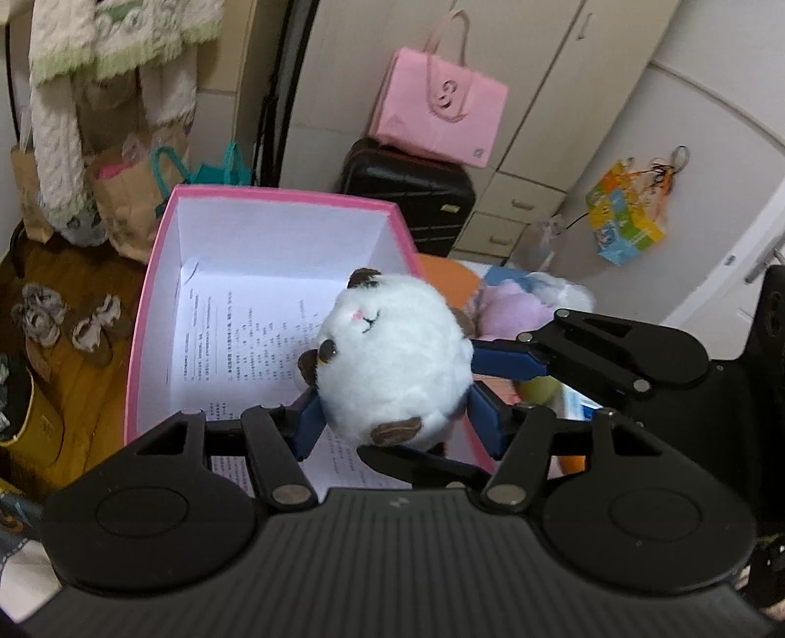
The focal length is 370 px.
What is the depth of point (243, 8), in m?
0.688
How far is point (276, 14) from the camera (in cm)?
80.7
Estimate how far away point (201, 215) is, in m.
0.282
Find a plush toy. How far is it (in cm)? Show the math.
Pixel: (388, 368)
Endpoints: (346, 441), (438, 293)
Size in pixels = √((438 - 346)² + (441 - 293)²) = 174 px
Real size ≈ 6.7 cm
Distance = focal length · real size / size in pixels = 370 · 6.7 / 174 = 14.2 cm
